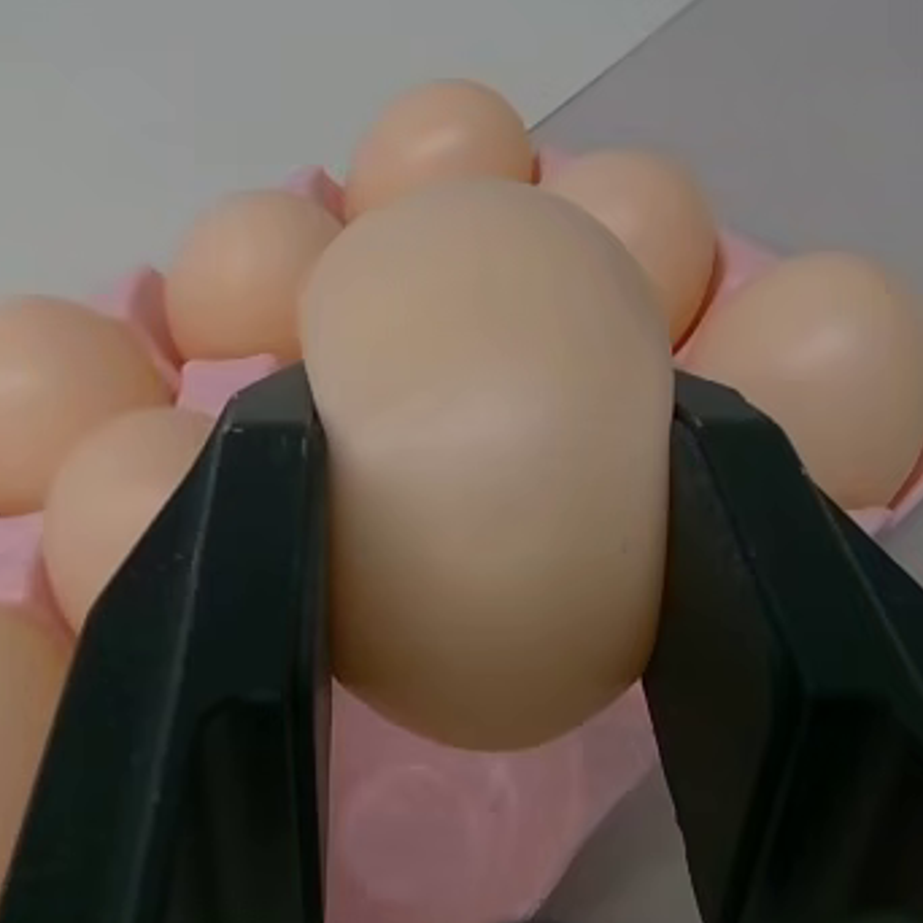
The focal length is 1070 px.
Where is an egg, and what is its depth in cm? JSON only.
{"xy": [819, 338], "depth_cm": 16.4}
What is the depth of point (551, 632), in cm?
7.8
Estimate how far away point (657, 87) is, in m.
0.282
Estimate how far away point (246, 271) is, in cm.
19.8
